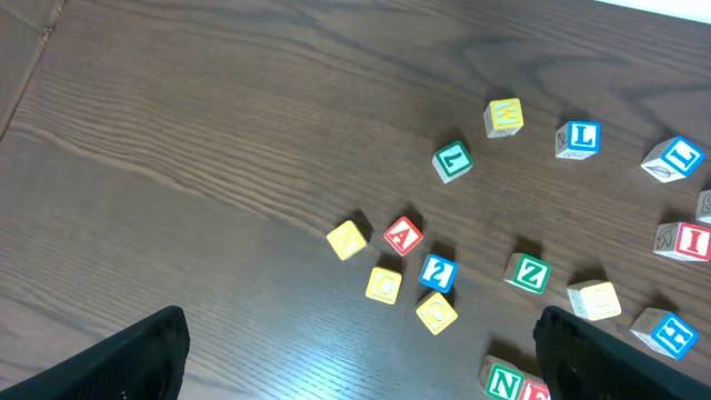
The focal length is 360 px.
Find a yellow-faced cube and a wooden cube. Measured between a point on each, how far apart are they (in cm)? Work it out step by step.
Yellow-faced cube: at (438, 316), depth: about 34.8 cm
Wooden cube: at (682, 239), depth: about 33.2 cm
Difference across the image: about 23.7 cm
Depth difference = 34.8 - 33.2 = 1.6 cm
Straight-line distance = sqrt(difference across the image^2 + depth difference^2) = sqrt(23.7^2 + 1.6^2) = 23.8 cm
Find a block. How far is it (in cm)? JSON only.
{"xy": [672, 161], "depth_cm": 34.3}
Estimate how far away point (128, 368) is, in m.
0.076
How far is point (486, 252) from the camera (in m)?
0.378
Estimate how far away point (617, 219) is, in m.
0.369
